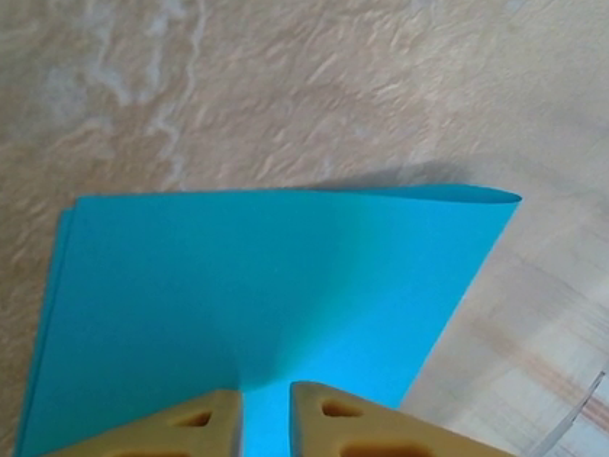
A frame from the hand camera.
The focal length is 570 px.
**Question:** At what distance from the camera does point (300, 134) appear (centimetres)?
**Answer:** 7.0

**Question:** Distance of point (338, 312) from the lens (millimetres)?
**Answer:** 100

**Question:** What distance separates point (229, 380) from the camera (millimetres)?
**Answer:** 89

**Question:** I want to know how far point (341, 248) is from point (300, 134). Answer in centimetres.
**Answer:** 2.5

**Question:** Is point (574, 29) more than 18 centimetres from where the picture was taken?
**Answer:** nope

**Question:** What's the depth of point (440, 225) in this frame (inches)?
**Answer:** 4.1

